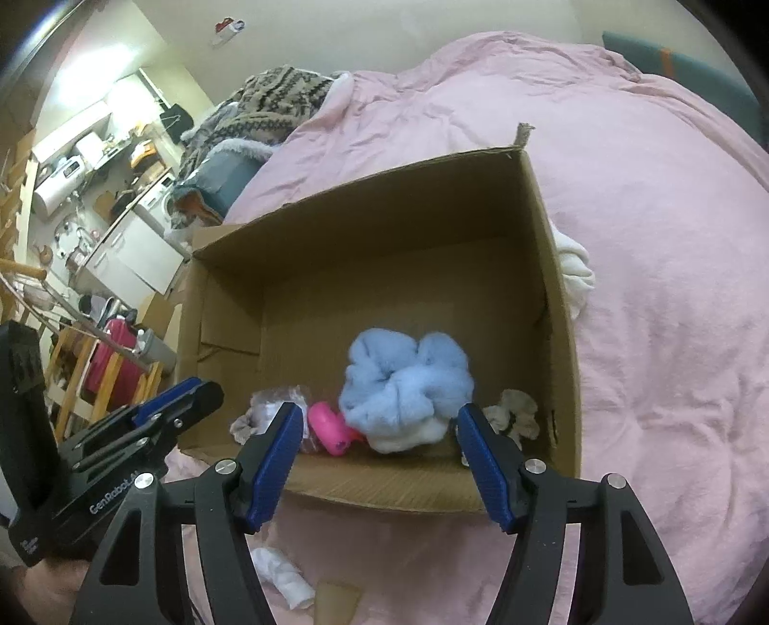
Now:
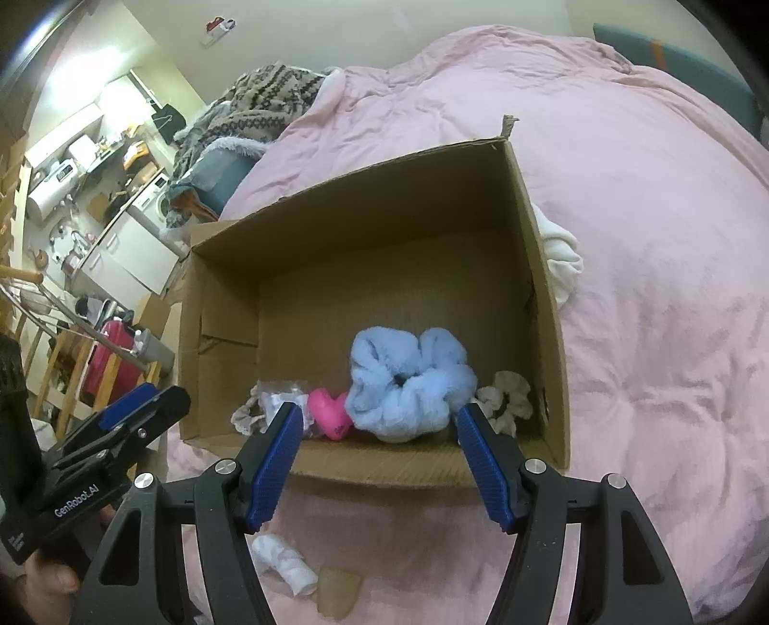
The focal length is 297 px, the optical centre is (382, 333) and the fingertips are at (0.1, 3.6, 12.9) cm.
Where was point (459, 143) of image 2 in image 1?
[472, 152]
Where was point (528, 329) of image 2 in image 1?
[539, 348]
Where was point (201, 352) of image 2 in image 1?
[200, 360]
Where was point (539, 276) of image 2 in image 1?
[555, 292]
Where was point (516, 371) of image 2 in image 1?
[523, 391]
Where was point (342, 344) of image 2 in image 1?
[344, 353]
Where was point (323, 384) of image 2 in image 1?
[325, 396]
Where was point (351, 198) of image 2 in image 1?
[356, 206]
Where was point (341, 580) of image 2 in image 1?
[338, 595]
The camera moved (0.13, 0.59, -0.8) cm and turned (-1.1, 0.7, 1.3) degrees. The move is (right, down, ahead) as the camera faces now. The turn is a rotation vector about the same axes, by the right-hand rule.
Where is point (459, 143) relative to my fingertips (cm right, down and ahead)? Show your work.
Same point in image 1: (472, 152)
Lens distortion: too large to triangulate
Estimated depth ≈ 14.3 cm
Right of the camera ≈ 4.5 cm
Down from the camera ≈ -11.0 cm
From the fingertips = (right, down, depth) - fingertips = (4.5, -11.0, 14.3) - (0.1, 3.6, 12.9) = (4.4, -14.6, 1.4) cm
Is that point where the fingertips would close? no
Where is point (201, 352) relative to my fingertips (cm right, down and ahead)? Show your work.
Same point in image 1: (200, 360)
Lens distortion: too large to triangulate
Estimated depth ≈ 24.1 cm
Right of the camera ≈ -17.0 cm
Down from the camera ≈ 1.8 cm
From the fingertips = (right, down, depth) - fingertips = (-17.0, 1.8, 24.1) - (0.1, 3.6, 12.9) = (-17.1, -1.8, 11.2) cm
Is that point where the fingertips would close? no
